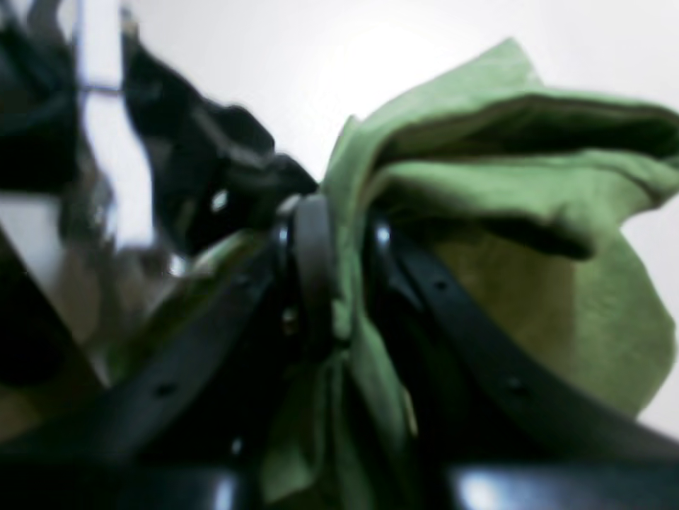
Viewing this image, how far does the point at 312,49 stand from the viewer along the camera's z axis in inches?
9.58

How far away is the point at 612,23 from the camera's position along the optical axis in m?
0.256

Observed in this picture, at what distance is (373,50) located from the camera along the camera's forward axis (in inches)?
9.64

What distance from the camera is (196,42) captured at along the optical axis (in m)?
0.241

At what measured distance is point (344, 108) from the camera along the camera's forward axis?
0.758ft

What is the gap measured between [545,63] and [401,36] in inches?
3.69

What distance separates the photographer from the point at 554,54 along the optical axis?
0.810 feet

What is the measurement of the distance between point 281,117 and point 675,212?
0.238 meters

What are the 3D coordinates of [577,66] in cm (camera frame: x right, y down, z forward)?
(15.2, -12.0, 24.4)

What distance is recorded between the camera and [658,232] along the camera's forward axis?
8.65 inches

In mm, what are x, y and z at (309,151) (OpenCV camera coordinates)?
(-17, -59, 222)

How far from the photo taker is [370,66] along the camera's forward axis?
24.2cm

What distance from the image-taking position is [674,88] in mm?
242

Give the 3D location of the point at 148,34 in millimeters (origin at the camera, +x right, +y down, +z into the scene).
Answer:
(-120, -138, 244)

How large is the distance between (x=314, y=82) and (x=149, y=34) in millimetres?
109

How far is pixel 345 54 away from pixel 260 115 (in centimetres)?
6.8

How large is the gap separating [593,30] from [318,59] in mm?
184
